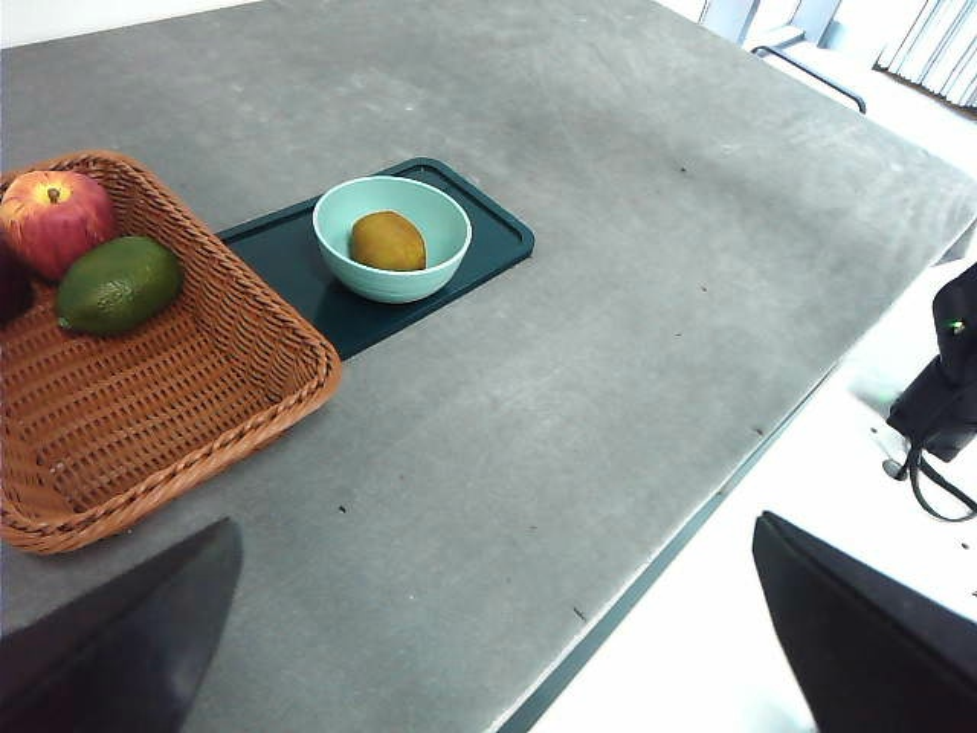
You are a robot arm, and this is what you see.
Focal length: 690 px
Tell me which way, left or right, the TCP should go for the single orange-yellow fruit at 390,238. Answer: left
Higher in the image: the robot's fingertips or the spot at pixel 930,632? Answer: the robot's fingertips
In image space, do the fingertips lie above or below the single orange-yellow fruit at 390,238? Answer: below
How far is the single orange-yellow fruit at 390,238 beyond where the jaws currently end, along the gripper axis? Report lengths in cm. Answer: 43.1
